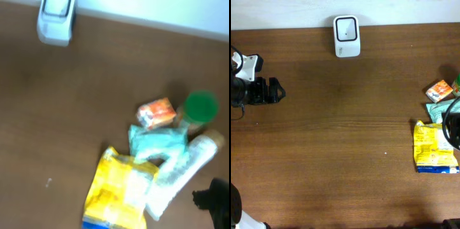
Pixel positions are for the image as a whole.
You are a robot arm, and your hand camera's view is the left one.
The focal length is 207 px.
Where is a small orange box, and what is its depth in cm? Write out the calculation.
Location: (156, 112)
Edges: (137, 121), (172, 108)
Apparent span = √((172 - 137)² + (121 - 108)²) = 37 px
Physical span ≈ 8.6 cm
Depth = focal length × physical span / apparent span = 207 × 8.6 / 37 = 48.1 cm
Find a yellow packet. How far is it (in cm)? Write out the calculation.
Location: (120, 190)
Edges: (90, 186), (143, 196)
Apparent span = √((143 - 90)² + (196 - 186)²) = 54 px
Physical span ≈ 11.1 cm
Depth = focal length × physical span / apparent span = 207 × 11.1 / 54 = 42.5 cm
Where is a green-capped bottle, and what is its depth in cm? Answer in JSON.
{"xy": [200, 106], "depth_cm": 42.6}
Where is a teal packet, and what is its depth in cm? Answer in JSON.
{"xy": [156, 141], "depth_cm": 44.3}
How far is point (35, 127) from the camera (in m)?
0.496
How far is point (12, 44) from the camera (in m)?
0.595
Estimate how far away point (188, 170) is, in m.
0.416
